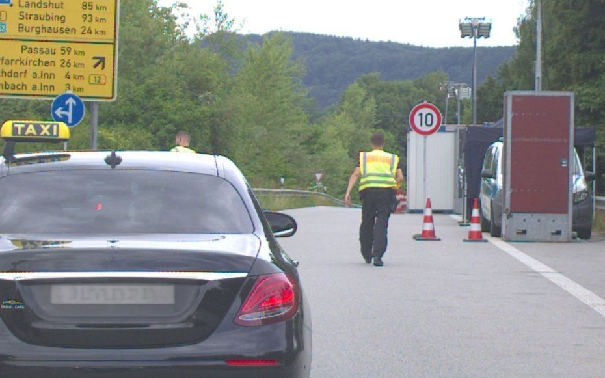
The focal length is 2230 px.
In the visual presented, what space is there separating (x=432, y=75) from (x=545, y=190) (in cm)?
293

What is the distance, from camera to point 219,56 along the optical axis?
62.0 meters

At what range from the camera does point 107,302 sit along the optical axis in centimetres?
944

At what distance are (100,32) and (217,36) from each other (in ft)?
41.2

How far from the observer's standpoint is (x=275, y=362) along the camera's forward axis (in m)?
9.40

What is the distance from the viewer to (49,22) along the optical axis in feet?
165

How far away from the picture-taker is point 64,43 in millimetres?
50493

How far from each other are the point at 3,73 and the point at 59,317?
136ft

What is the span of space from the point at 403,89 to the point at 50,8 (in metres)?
12.5

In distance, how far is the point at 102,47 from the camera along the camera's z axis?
50.6 m

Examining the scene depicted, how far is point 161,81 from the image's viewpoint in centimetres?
6233

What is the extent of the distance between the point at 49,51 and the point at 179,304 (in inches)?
1629

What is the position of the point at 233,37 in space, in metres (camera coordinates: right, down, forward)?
(-2.18, -4.74, 70.02)

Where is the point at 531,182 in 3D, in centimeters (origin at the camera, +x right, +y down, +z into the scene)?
(413, -11, 4012)

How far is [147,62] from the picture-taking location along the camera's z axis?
60422 mm

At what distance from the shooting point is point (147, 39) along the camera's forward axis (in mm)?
60840

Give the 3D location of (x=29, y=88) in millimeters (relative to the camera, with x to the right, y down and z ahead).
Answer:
(-6179, -2264, 50450)
